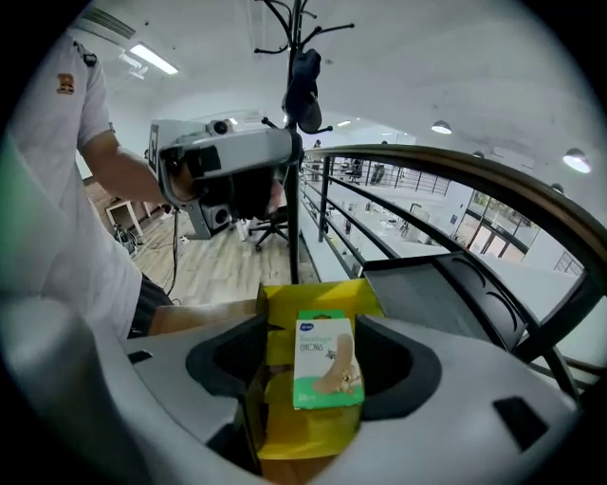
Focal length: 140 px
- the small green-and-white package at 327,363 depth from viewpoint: 0.125 meters
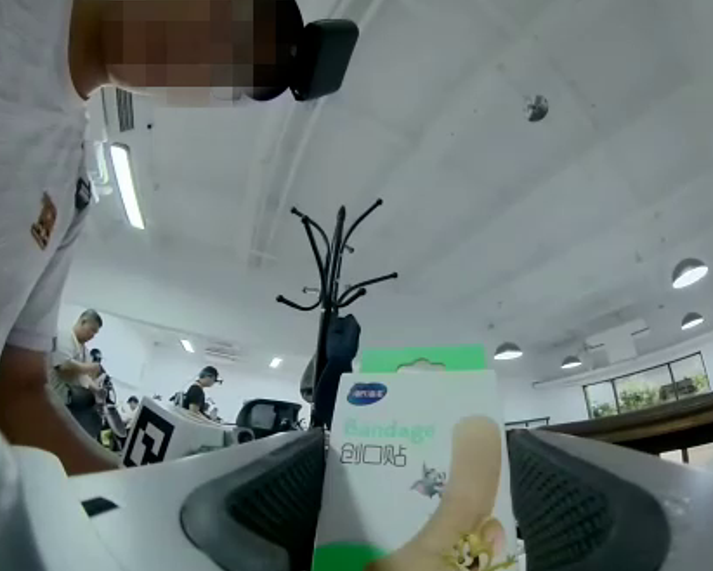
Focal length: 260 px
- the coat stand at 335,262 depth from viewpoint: 0.850 meters
